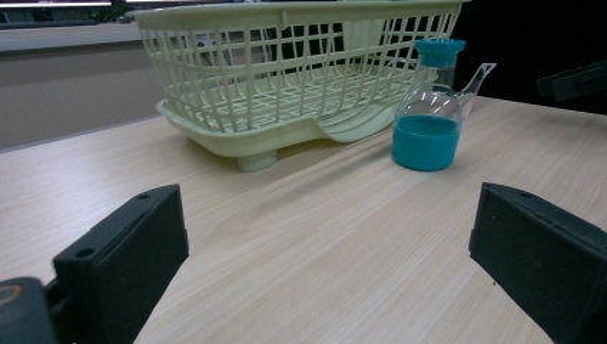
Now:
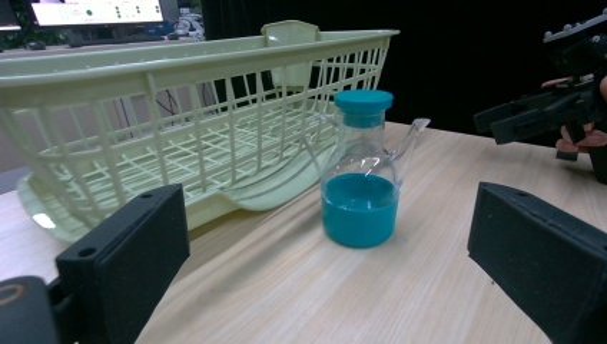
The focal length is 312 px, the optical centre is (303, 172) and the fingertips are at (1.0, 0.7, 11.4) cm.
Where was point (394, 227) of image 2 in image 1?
[453, 158]
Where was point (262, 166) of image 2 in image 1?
[342, 109]
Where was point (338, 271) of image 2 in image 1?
[405, 183]
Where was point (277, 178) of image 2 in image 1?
[351, 123]
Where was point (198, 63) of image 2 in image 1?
[314, 8]
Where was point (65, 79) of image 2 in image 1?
[236, 8]
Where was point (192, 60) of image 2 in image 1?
[312, 4]
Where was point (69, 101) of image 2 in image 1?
[233, 25]
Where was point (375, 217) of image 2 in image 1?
[439, 142]
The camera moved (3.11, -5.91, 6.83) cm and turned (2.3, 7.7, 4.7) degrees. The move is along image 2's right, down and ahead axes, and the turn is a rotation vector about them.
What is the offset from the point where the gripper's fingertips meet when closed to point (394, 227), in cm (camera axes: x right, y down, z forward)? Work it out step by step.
Match in image 1: (453, 158)
Lens distortion: small
With the camera's turn undone = (453, 158) rotated by (-2.3, -7.7, -4.7) degrees = (403, 161)
Parallax in y = 161 - 227 = -66 px
Pixels from centre = 161 - 172 = -11 px
Depth = (focal length × move down - pixels from centre × move ahead) / parallax = (312 × (-5.91) - (-11) × 6.83) / (-66) = (-1843.92 - (-75.13)) / (-66) = -1768.79 / (-66) = 26.8 cm
Right of the camera = (x - centre x) × depth / focal length = (394 - 303) × 26.8 / 312 = 7.8 cm
Down from the camera = (y - centre y) × depth / focal length = (227 - 172) × 26.8 / 312 = 4.7 cm
Offset = (right, down, depth) - fingertips = (7.8, 4.7, 26.8) - (1.0, 0.7, 11.4) = (6.8, 4.0, 15.4) cm
Would the fingertips close on that exact spot? no
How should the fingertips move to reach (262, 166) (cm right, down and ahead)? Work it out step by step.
Match in image 1: (342, 109)
Lens distortion: small
With the camera's turn undone = (342, 109) rotated by (-2.3, -7.7, -4.7) degrees = (295, 121)
Parallax in y = 121 - 166 = -45 px
Pixels from centre = 121 - 172 = -51 px
Depth = (focal length × move down - pixels from centre × move ahead) / parallax = (312 × (-5.91) - (-51) × 6.83) / (-45) = (-1843.92 - (-348.33)) / (-45) = -1495.59 / (-45) = 33.2 cm
Right of the camera = (x - centre x) × depth / focal length = (262 - 303) × 33.2 / 312 = -4.4 cm
Down from the camera = (y - centre y) × depth / focal length = (166 - 172) × 33.2 / 312 = -0.6 cm
Offset = (right, down, depth) - fingertips = (-4.4, -0.6, 33.2) - (1.0, 0.7, 11.4) = (-5.4, -1.3, 21.8) cm
Would the fingertips close on that exact spot? no
